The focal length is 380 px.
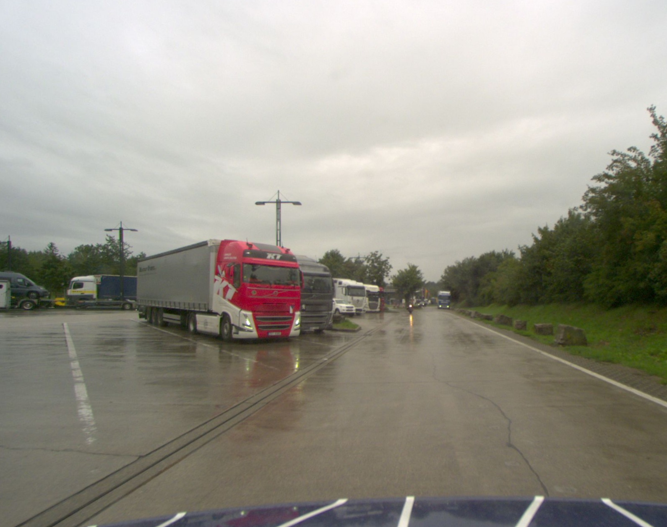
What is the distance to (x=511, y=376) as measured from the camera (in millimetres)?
7289

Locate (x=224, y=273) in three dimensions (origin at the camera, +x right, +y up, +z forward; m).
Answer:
(-3.89, -0.48, 15.59)

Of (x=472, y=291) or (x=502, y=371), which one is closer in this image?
(x=502, y=371)

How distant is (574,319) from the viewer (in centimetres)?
1678

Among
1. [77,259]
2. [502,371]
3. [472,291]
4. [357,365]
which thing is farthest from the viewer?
[77,259]

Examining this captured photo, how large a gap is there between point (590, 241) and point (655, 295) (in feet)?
11.3

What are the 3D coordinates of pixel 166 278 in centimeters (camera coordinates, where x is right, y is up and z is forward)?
(-822, -93, 2187)

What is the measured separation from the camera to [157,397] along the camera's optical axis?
7398mm

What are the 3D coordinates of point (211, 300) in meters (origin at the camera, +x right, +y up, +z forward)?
(-4.62, -1.56, 16.42)

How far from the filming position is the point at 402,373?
843cm

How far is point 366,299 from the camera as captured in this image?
42.6 metres

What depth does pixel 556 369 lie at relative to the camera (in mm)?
7743

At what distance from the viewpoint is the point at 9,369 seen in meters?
10.5

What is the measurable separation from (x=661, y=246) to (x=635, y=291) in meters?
2.44

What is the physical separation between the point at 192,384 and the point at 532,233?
25.9 meters

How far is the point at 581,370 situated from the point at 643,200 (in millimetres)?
9506

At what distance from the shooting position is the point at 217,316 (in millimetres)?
18137

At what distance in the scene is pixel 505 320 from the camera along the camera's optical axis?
22.7m

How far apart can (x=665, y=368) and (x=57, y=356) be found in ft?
52.7

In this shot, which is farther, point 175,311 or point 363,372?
point 175,311

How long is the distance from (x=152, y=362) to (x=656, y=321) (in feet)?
51.5

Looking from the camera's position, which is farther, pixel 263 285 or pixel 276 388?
pixel 263 285

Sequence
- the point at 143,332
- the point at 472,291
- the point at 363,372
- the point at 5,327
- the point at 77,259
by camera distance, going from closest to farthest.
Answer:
the point at 363,372 → the point at 143,332 → the point at 5,327 → the point at 472,291 → the point at 77,259
